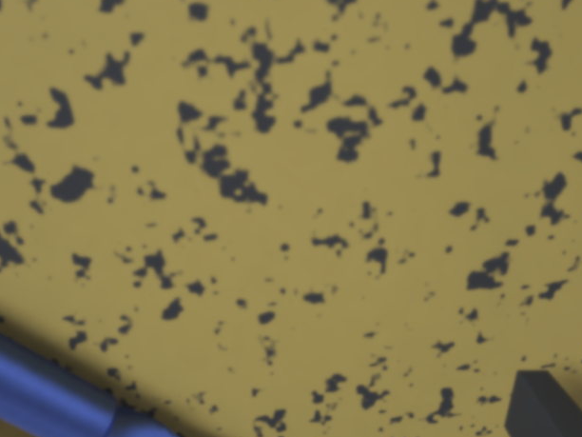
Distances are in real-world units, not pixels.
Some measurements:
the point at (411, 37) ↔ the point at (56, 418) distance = 0.079 meters
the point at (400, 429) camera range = 0.116 meters
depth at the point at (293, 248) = 0.095 meters
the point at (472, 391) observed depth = 0.113 meters
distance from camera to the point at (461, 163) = 0.091 meters
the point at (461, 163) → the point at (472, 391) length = 0.048 meters
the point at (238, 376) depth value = 0.106 meters
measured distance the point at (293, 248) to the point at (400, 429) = 0.048 meters
